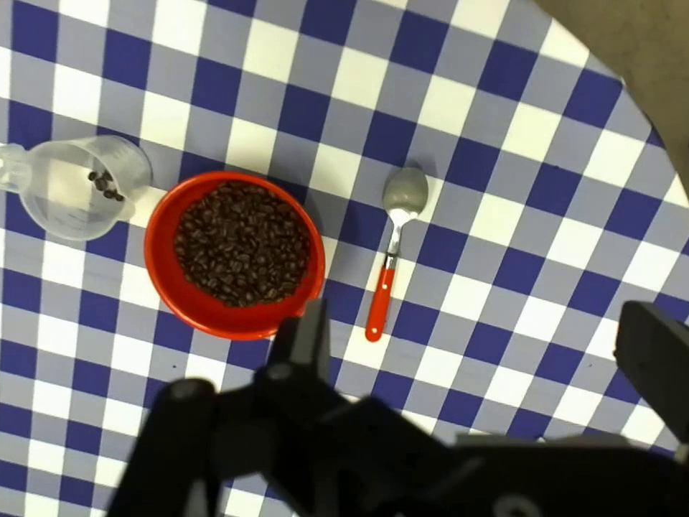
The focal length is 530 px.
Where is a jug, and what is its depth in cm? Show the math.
Position in the image: (128, 161)
Endpoints: (65, 140), (73, 241)
Apparent size = √((73 - 65)² + (241 - 140)²) = 101 px
Physical size ≈ 9.1 cm
Distance from the camera = focal length × physical size / apparent size = 530 × 9.1 / 101 = 47.8 cm
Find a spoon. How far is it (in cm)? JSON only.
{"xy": [381, 298], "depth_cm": 53.3}
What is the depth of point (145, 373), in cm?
58.8
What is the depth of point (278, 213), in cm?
49.3
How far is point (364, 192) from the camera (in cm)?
50.2
